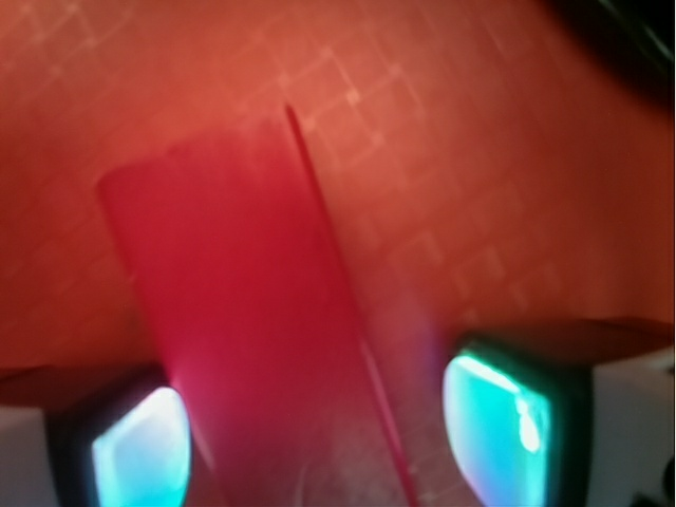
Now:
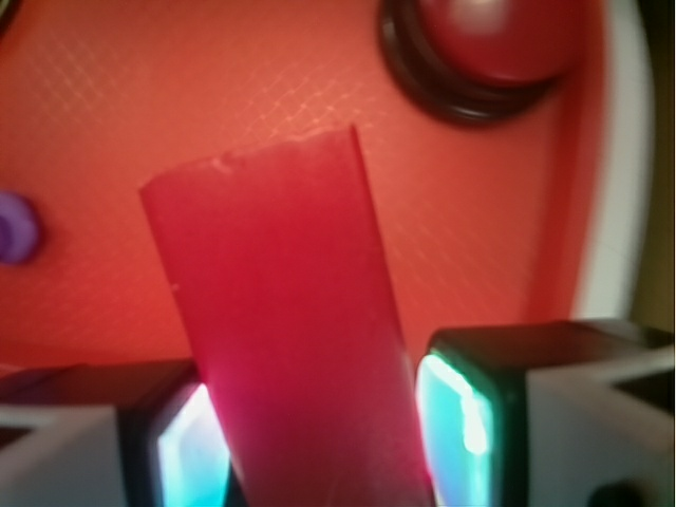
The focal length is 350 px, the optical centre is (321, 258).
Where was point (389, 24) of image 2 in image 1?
out of view
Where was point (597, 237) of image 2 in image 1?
out of view
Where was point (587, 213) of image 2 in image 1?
out of view
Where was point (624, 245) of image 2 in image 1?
out of view
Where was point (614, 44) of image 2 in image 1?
out of view
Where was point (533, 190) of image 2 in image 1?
out of view
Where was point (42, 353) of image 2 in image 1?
out of view
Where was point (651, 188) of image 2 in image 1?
out of view
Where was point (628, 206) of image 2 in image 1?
out of view
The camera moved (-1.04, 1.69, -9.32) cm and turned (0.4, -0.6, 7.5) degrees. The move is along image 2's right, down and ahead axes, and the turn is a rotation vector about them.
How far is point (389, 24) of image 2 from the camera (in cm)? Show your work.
Match in image 1: out of view, so can't triangulate
Depth by eye ≈ 14.3 cm
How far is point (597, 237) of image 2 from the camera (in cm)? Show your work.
Match in image 1: out of view, so can't triangulate
Depth by eye ≈ 16.4 cm
